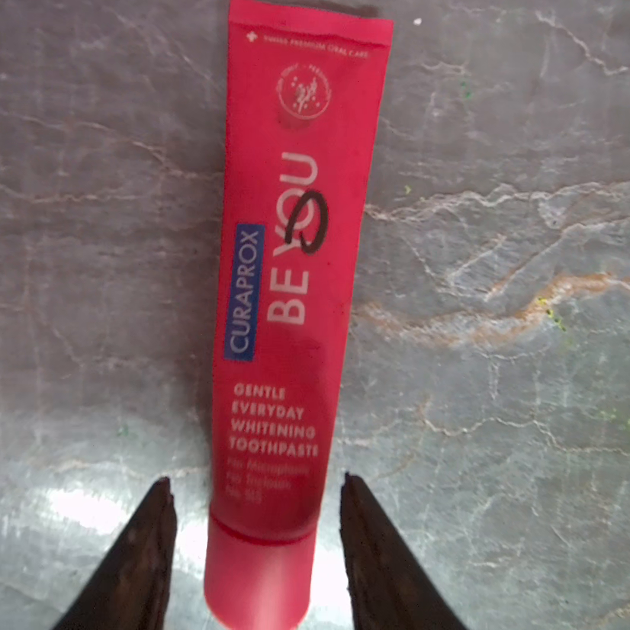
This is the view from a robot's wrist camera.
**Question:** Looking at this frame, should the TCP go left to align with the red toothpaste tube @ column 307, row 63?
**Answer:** No

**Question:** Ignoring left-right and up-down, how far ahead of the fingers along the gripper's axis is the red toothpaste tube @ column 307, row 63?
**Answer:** 0.056 m

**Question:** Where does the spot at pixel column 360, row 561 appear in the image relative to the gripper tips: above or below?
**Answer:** Below

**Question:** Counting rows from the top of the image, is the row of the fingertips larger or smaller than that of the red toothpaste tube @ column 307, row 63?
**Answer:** Larger

